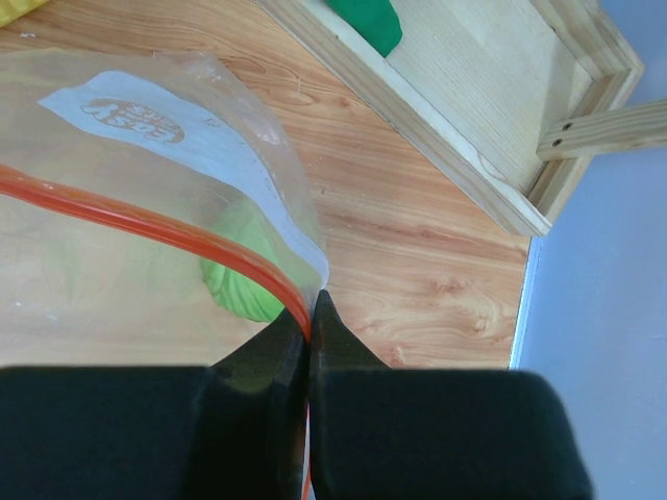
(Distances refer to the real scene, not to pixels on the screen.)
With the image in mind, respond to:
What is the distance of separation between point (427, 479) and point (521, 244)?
50.3 cm

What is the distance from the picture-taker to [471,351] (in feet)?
1.53

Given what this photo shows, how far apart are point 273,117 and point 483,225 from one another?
0.852ft

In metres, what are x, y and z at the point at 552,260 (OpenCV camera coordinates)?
(0.276, 0.017, 0.499)

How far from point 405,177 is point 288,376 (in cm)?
37.0

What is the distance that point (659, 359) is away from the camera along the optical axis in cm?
39.0

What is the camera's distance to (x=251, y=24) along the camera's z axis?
0.36 meters

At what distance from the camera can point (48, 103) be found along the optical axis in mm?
334

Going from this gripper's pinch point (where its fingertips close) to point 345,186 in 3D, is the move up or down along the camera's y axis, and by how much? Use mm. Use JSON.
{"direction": "up", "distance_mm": 79}

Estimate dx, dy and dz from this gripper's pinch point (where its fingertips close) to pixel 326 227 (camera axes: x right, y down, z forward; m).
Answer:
(0.003, -0.039, 0.247)

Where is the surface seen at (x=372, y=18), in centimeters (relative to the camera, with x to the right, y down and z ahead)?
(3.6, -19.3, 34.0)

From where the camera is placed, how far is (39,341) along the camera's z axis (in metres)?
0.32

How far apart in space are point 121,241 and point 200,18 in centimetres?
20.0

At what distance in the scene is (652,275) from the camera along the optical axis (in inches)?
15.97

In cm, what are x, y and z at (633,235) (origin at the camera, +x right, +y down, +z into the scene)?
(32.3, -1.2, 42.8)

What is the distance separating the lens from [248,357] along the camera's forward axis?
8.4 centimetres

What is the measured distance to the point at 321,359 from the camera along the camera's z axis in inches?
3.27

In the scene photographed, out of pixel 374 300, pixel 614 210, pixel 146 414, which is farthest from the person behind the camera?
pixel 614 210

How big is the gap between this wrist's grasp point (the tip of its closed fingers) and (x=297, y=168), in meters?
0.25

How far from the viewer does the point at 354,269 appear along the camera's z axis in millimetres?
409

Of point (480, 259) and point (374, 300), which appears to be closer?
point (374, 300)

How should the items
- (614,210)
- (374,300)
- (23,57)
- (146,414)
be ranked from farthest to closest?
(614,210) → (374,300) → (23,57) → (146,414)

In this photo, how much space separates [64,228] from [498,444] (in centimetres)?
36.9

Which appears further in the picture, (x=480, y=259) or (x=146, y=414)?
(x=480, y=259)

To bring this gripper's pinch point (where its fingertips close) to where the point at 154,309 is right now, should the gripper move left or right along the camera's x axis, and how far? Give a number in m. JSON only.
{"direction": "left", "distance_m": 0.145}

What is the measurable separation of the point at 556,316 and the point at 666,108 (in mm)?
246

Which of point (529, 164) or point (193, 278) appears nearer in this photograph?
point (193, 278)
